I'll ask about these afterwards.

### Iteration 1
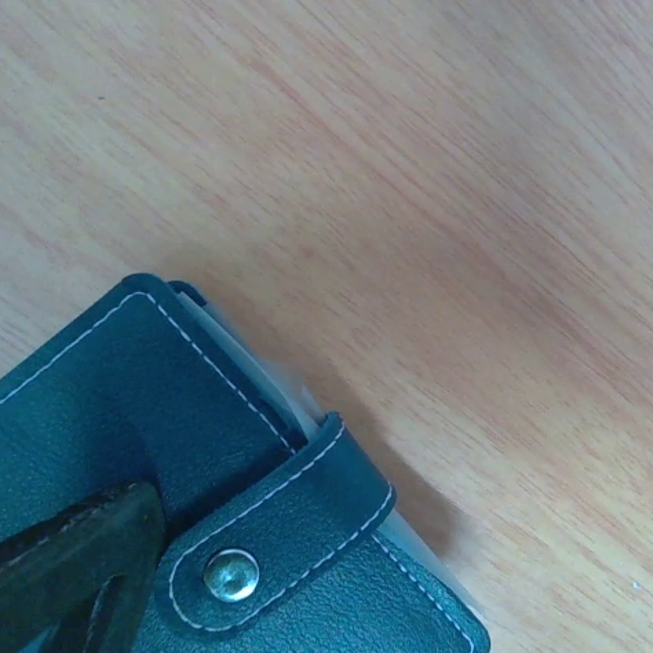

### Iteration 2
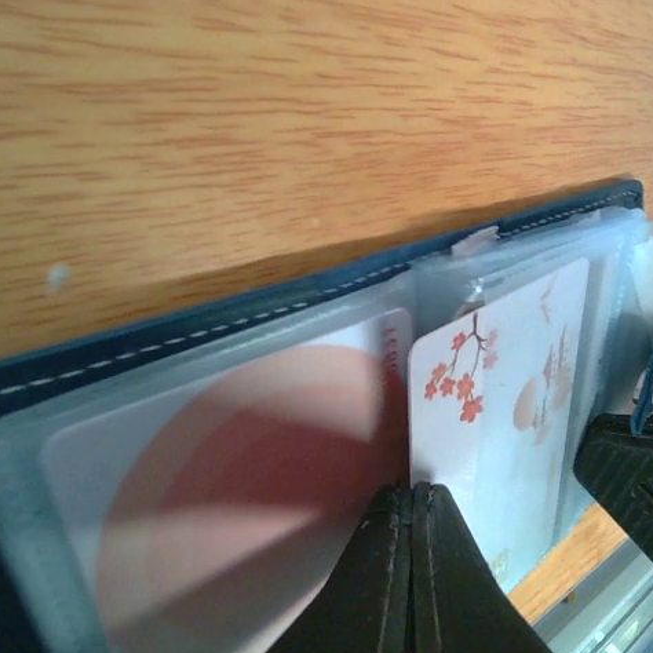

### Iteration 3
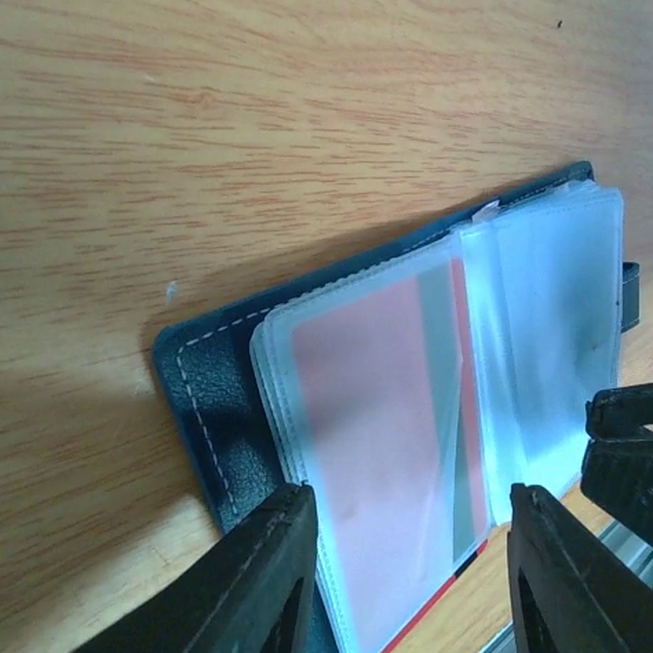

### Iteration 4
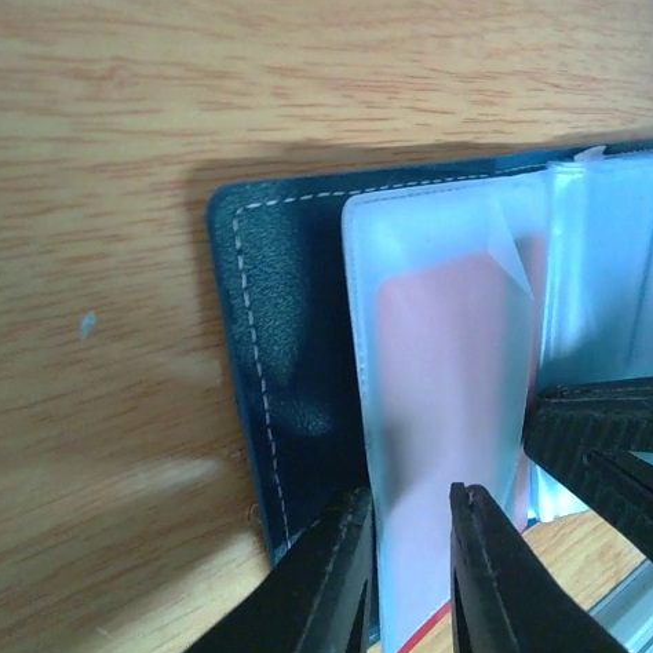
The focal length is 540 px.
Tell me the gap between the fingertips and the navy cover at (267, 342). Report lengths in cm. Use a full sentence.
The navy cover at (267, 342) sits 3.9 cm from the gripper's fingertips.
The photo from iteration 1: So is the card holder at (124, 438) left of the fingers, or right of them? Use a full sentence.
The lateral correction needed for the card holder at (124, 438) is to the left.
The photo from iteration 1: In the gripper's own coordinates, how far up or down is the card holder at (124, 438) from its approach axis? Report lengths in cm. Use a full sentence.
The gripper-frame vertical offset from the gripper line to the card holder at (124, 438) comes out to 1.4 cm up.
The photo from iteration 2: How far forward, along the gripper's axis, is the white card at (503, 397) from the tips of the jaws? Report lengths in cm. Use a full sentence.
The forward distance from the fingertips along the tool axis to the white card at (503, 397) is 2.2 cm.
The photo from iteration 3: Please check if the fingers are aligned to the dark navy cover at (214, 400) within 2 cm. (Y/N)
N
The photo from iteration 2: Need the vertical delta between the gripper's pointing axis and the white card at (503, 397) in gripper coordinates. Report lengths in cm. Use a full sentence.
The TCP, moving up or down in the tool frame to center on the white card at (503, 397), needs to go 1.1 cm up.
